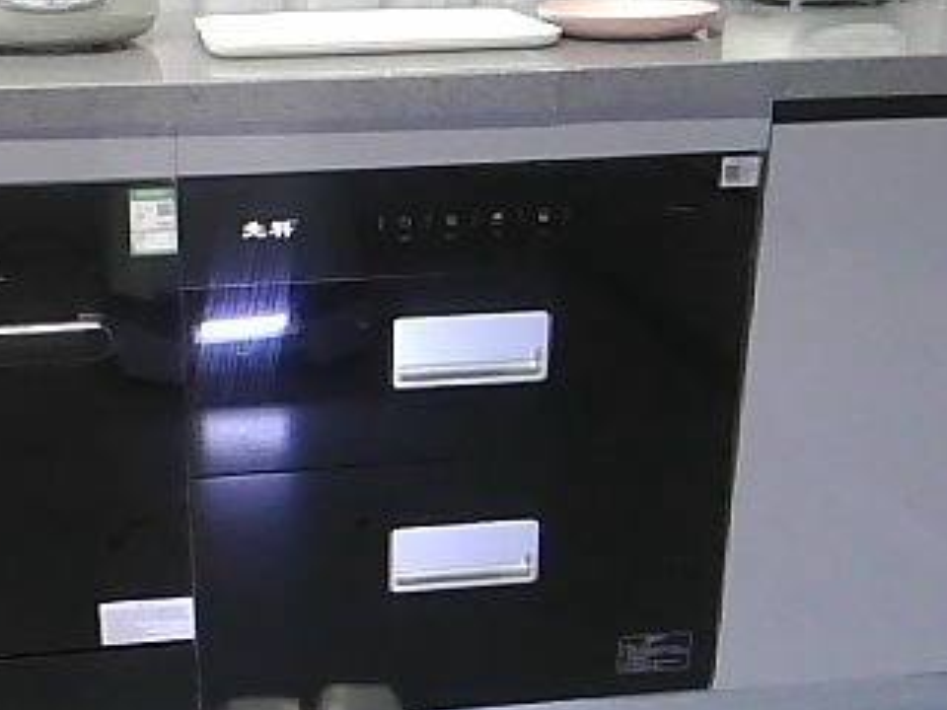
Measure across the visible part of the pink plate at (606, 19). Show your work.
True span ≈ 17.5 cm
Endpoints: (546, 19), (711, 19)
Span in the image = 711 - 546 = 165 px
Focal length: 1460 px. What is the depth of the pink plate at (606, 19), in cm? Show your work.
Depth = focal length * true span / span in the image = 1460 * 17.5 / 165 = 154.8 cm
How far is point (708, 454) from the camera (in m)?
1.585
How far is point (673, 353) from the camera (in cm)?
153.4
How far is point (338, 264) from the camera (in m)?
1.447
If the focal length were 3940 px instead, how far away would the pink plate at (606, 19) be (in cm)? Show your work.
Depth = focal length * true span / span in the image = 3940 * 17.5 / 165 = 417.9 cm
